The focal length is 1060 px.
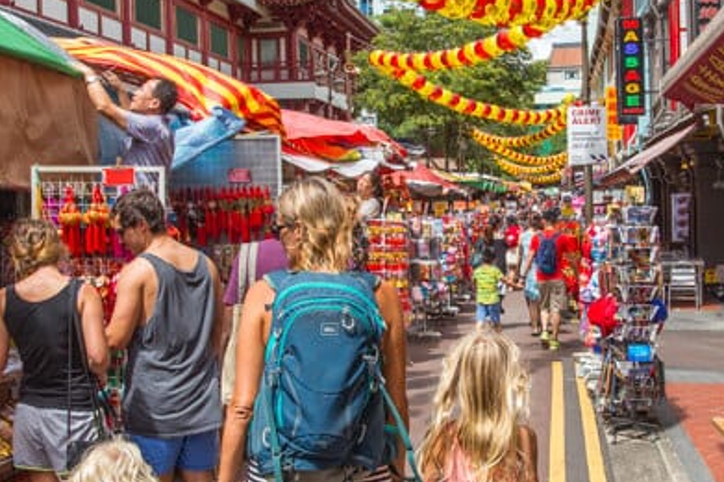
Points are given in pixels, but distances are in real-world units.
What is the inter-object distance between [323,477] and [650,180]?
30.6 metres

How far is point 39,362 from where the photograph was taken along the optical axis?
5.36 metres

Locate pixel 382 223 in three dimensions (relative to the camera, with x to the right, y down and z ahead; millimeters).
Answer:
(303, -250, 15336)

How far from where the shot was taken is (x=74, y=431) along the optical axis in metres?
5.34

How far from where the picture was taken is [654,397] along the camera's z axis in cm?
979

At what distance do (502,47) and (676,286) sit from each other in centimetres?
599

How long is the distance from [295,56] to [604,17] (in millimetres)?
19203

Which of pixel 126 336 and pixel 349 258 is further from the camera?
pixel 126 336

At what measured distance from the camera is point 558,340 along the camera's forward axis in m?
15.9

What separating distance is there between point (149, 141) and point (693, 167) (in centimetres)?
1844

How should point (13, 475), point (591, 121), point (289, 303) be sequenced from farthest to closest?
1. point (591, 121)
2. point (13, 475)
3. point (289, 303)

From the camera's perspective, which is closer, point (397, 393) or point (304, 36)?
point (397, 393)

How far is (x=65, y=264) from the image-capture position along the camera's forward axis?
20.2 feet

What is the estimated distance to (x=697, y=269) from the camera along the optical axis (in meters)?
20.7

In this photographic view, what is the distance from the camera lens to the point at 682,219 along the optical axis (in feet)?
87.0

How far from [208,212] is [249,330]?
240 inches

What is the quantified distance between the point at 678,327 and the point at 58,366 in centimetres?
1402

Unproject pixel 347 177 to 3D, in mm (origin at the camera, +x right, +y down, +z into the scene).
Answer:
(-190, -863, 14517)

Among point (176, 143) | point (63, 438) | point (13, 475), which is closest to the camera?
point (63, 438)

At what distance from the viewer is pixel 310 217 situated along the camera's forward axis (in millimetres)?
3518

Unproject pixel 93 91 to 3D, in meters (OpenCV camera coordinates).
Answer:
(-1.83, -1.01, 7.46)

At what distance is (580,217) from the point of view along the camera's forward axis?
24234 millimetres

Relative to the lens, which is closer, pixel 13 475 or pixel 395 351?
pixel 395 351
